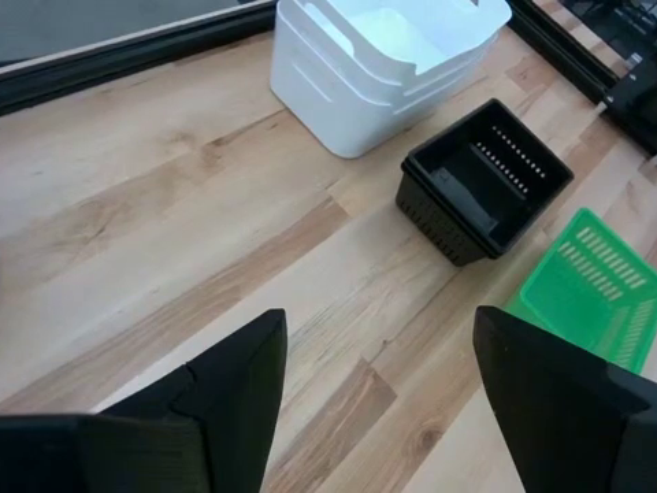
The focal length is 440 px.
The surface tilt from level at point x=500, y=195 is 6 deg.
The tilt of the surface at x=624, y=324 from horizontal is 88 deg.
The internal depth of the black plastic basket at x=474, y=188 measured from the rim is 0.059 meters.
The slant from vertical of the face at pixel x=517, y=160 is 9 deg.
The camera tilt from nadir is 34 deg.
